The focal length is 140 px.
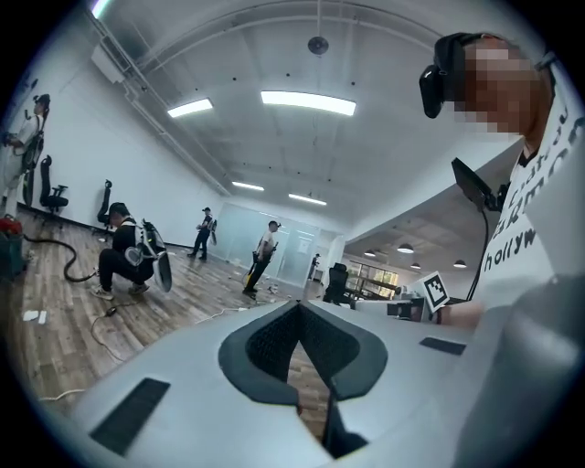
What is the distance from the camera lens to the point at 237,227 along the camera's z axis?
5385 mm

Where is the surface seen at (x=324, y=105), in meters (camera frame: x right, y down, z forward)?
(0.336, -1.541, 1.304)

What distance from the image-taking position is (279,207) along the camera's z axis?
5.50 metres

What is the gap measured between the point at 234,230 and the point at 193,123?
4.01 m

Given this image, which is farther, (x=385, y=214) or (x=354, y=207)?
(x=354, y=207)

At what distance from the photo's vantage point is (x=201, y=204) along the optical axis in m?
4.67

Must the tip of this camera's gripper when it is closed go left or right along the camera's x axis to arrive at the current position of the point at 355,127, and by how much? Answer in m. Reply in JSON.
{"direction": "right", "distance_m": 1.192}

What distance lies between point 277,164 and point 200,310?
172.41 inches

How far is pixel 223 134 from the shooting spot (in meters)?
3.31

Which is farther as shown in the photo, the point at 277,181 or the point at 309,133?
the point at 277,181

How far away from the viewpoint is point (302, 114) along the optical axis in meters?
2.36

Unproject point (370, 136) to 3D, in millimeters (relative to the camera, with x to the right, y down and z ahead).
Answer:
(1562, -2031, 2360)

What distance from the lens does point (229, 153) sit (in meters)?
4.14

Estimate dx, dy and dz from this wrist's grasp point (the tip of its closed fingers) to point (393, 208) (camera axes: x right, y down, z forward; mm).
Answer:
(1832, -515, 2184)

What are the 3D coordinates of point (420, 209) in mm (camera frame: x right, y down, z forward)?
(1856, -350, 1641)

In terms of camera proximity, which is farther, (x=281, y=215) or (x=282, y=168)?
(x=281, y=215)

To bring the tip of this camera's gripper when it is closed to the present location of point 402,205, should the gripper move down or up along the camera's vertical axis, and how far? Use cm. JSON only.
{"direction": "up", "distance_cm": 52.9}

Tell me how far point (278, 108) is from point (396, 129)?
2396 millimetres

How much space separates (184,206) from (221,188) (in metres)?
1.62

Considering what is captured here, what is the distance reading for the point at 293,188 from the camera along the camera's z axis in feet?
17.40

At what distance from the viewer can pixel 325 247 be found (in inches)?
217.72

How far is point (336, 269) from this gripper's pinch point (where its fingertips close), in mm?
3268

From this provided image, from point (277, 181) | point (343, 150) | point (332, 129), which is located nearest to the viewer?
point (332, 129)

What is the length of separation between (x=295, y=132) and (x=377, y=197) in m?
2.61

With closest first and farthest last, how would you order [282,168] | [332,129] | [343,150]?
[332,129] < [343,150] < [282,168]

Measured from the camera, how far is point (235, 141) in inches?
139.40

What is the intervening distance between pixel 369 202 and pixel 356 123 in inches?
87.07
